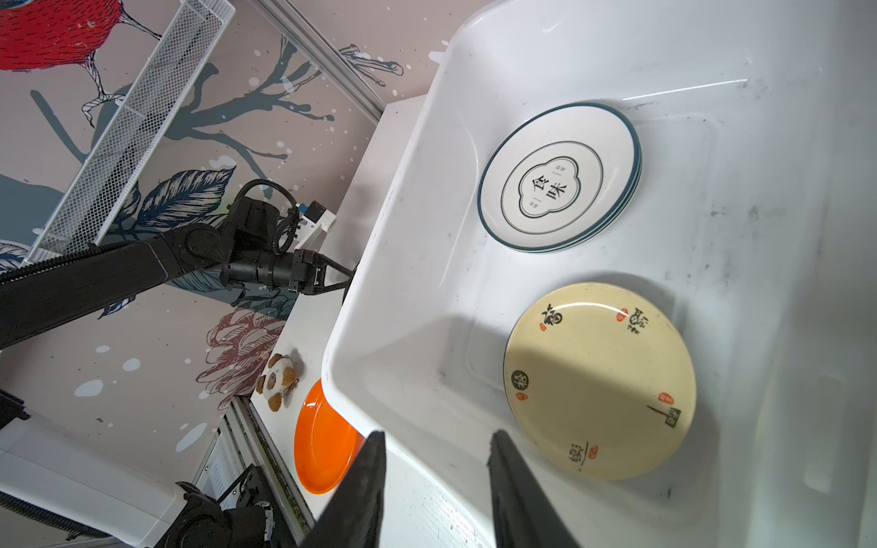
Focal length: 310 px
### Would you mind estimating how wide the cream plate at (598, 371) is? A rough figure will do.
Best guess: 147 mm.

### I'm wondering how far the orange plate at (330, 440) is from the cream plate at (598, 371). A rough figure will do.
Best guess: 392 mm.

